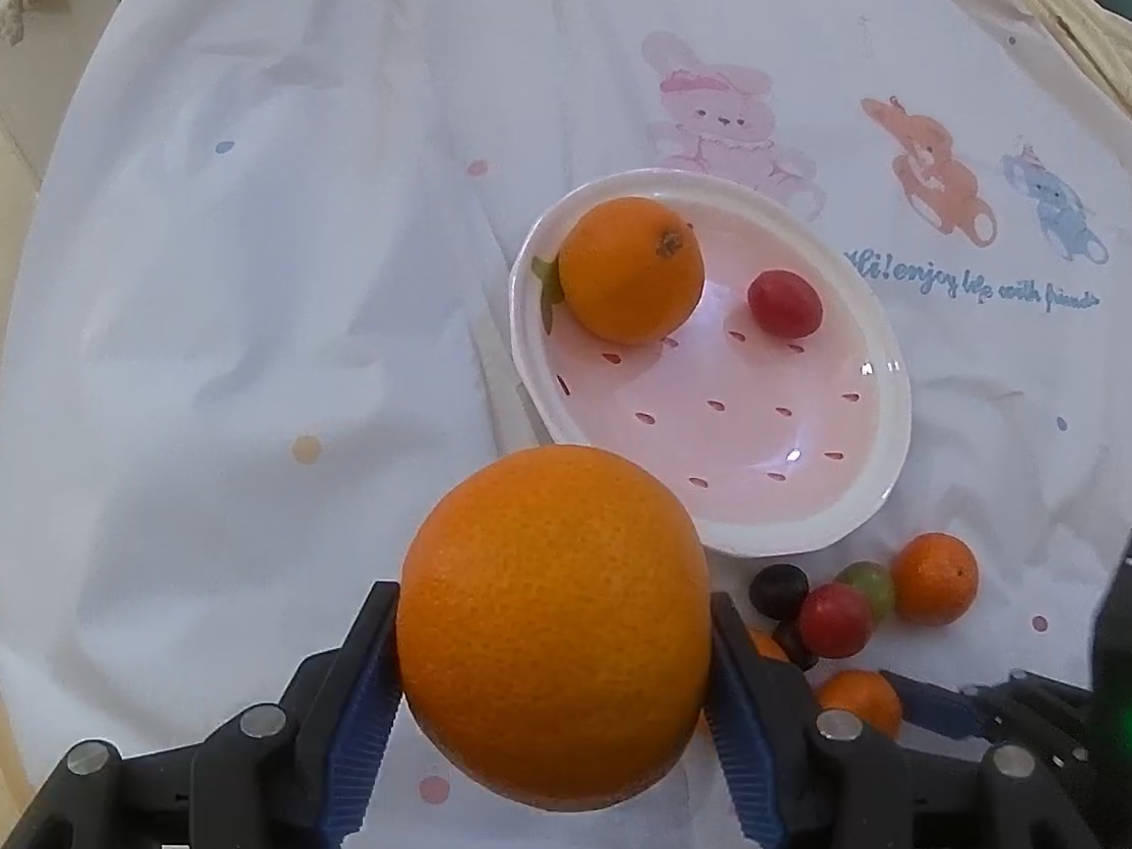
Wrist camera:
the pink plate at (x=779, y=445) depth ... 27.7 centimetres
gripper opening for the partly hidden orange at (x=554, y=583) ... 5.1 centimetres
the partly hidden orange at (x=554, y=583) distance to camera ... 8.7 centimetres
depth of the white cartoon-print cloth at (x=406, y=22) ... 31.6 centimetres
